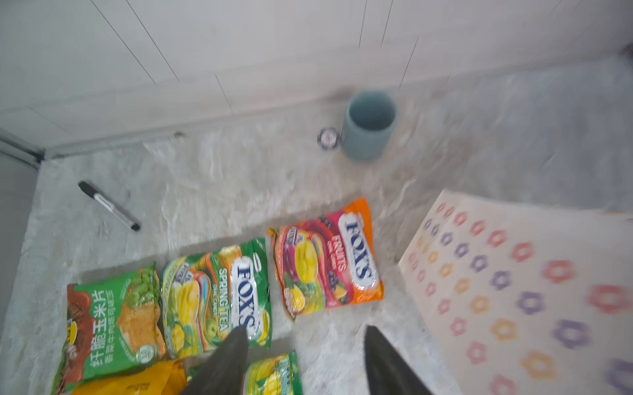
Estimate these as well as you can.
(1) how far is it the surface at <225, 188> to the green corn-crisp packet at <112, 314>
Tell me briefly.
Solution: Best guess: 8.8 in.
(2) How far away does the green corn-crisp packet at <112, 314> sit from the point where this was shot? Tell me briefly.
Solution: About 11.9 in.
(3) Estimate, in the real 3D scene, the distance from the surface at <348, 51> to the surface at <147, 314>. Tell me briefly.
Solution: Close to 18.7 in.
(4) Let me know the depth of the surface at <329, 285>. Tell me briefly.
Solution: 11.4 in, roughly.
